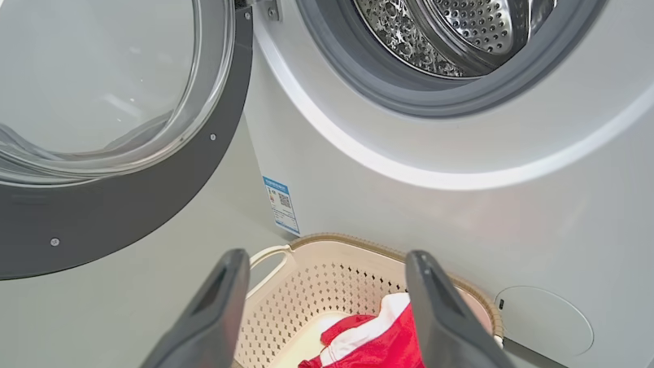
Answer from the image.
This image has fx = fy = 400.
<question>Distance of pixel (593, 314) from the lens? Give it in inches. Leave out the unit.</question>
<answer>15.7</answer>
<question>What's the depth of pixel (510, 76) in this frame? Give it in inches. Leave out the unit.</question>
<answer>14.1</answer>
<question>How far does pixel (544, 310) lie from the point of view of this shot? Give it in inches. Leave out the unit.</question>
<answer>17.1</answer>
<question>How far from the camera would you say pixel (351, 175) is? Give it in inches. Leave out the unit.</question>
<answer>20.9</answer>
<question>For this image, determine the depth of pixel (577, 254). Give it in inches. Leave out the unit.</question>
<answer>14.8</answer>
<question>Looking at this photo, is pixel (192, 66) farther from the camera than pixel (544, 139)?</question>
<answer>yes</answer>
<question>Kindly provide the distance between pixel (544, 310) and pixel (544, 139). Give it in inches. Leave out the unit.</question>
<answer>7.7</answer>
<question>How far would I have to move to get from pixel (192, 66) to pixel (593, 314) in a straight line? Give it in inches. Leave out the unit.</question>
<answer>19.2</answer>
